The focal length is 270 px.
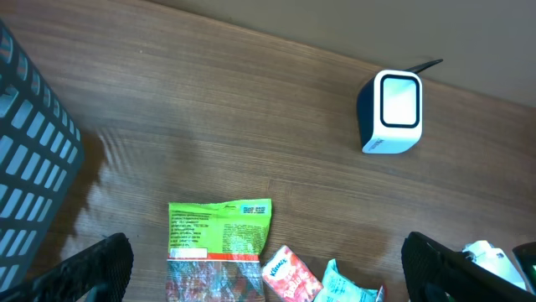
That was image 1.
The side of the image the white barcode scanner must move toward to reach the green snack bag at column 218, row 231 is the left.
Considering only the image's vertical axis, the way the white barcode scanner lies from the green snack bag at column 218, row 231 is up.
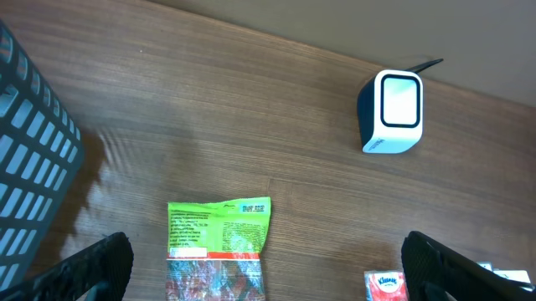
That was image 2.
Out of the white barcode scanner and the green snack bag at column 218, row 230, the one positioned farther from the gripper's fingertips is the white barcode scanner.
